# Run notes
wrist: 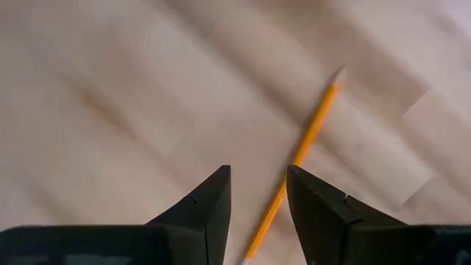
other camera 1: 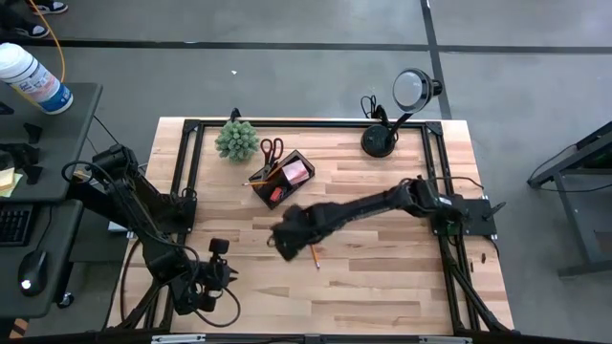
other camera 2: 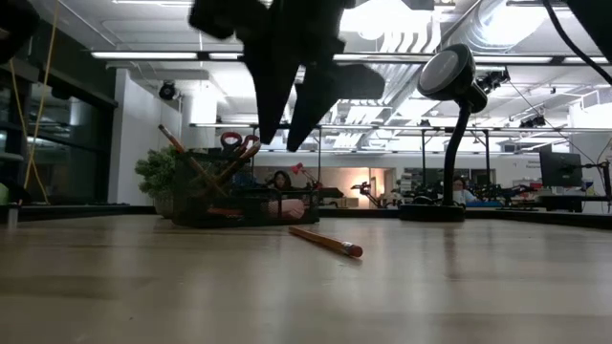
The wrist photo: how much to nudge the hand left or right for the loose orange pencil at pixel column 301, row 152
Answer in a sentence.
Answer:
The sideways correction needed to align the end effector with the loose orange pencil at pixel column 301, row 152 is 3.6cm to the right.
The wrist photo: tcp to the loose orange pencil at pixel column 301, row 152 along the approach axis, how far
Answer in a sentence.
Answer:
Counting only the direction the gripper points, the loose orange pencil at pixel column 301, row 152 is ahead of the jaw tips by 7.0cm.
